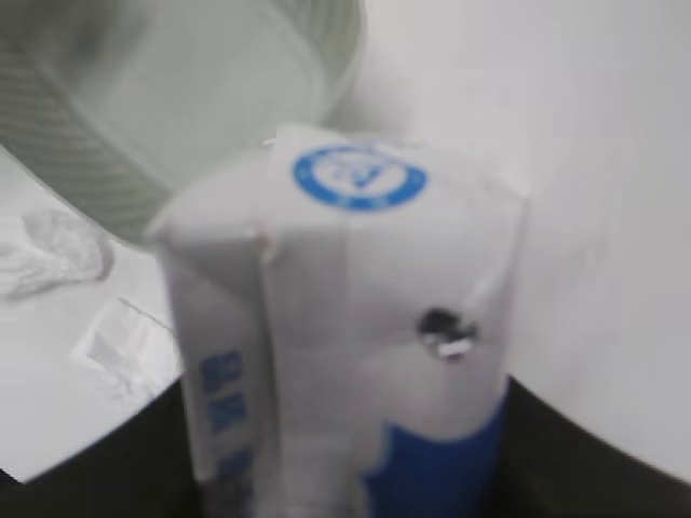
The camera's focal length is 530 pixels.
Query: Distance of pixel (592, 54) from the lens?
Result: around 30.5 centimeters
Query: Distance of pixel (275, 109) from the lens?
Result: around 33.5 centimeters
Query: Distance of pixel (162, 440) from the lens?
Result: around 7.1 centimeters
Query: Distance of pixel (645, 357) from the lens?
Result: around 31.6 centimeters
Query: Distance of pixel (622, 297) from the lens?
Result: around 31.5 centimeters
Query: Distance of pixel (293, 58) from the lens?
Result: around 33.4 centimeters
